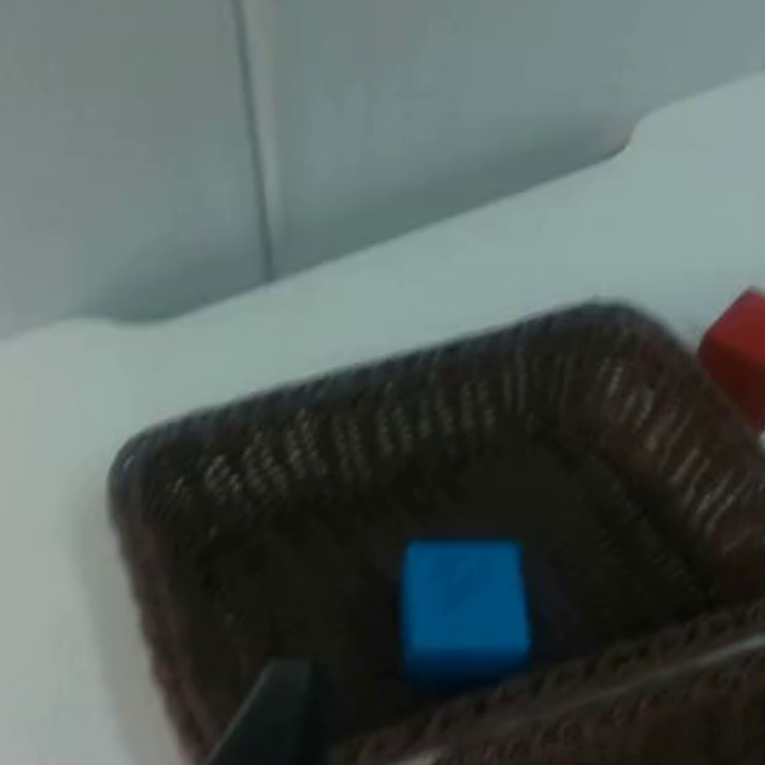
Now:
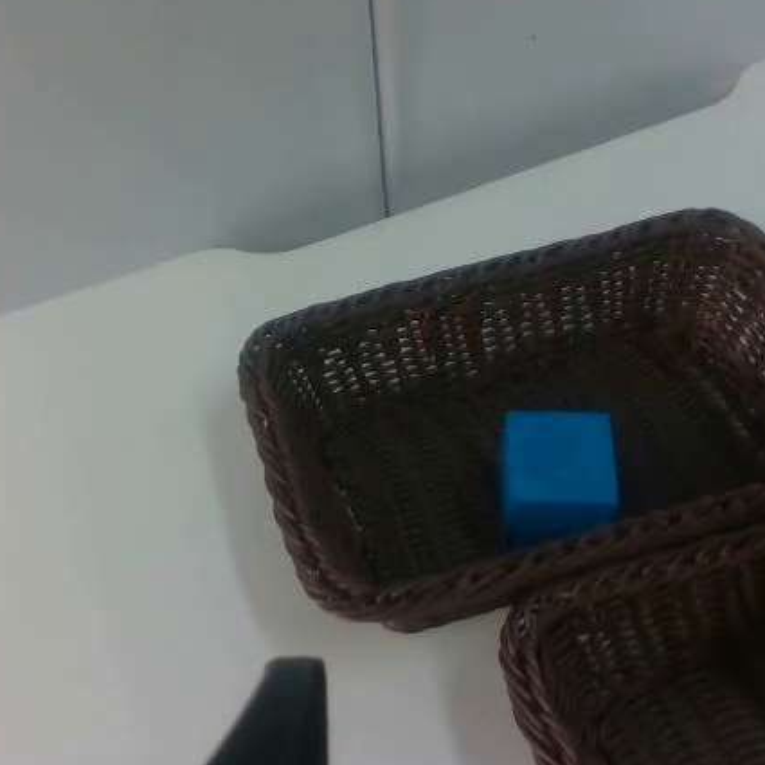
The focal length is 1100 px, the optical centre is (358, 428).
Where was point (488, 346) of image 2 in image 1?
[385, 446]
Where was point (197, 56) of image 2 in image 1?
[56, 120]
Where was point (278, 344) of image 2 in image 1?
[152, 460]
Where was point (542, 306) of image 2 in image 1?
[442, 405]
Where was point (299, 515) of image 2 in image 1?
[179, 673]
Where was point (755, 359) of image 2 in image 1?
[664, 461]
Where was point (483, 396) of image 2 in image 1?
[380, 501]
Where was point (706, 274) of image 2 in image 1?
[611, 367]
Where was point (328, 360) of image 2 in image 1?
[211, 469]
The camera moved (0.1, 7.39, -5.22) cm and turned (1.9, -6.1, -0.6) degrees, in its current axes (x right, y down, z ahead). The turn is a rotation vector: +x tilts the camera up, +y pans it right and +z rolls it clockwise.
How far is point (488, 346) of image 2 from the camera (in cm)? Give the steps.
Match in image 1: (385, 446)
Lens distortion: small
With the camera's turn undone = (385, 446) rotated by (-1.9, 6.1, 0.6) degrees = (503, 484)
Parallax in y = 484 - 346 = 138 px
Pixels from centre = 484 - 428 = 56 px
Depth = (focal length × move down - pixels from centre × move ahead) / parallax = (1100 × 7.39 - 56 × (-5.22)) / 138 = (8129 - (-292.32)) / 138 = 8421.32 / 138 = 61.0 cm
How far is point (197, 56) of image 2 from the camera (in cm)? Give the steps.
Match in image 1: (56, 120)
Lens distortion: small
With the camera's turn undone = (56, 120) rotated by (-1.9, 6.1, 0.6) degrees = (184, 163)
Parallax in y = 163 - 56 = 107 px
Pixels from centre = 163 - 428 = -265 px
Depth = (focal length × move down - pixels from centre × move ahead) / parallax = (1100 × 7.39 - (-265) × (-5.22)) / 107 = (8129 - 1383.3) / 107 = 6745.7 / 107 = 63.0 cm
